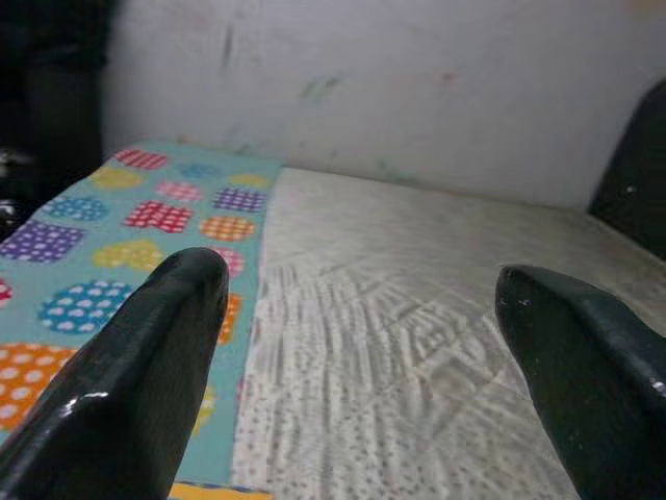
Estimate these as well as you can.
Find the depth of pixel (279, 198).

1179 millimeters, roughly.

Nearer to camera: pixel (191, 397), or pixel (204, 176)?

The nearer one is pixel (191, 397).

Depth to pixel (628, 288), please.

Roughly 1104 millimeters from the viewpoint.

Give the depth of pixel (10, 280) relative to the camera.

The depth is 668 millimeters.

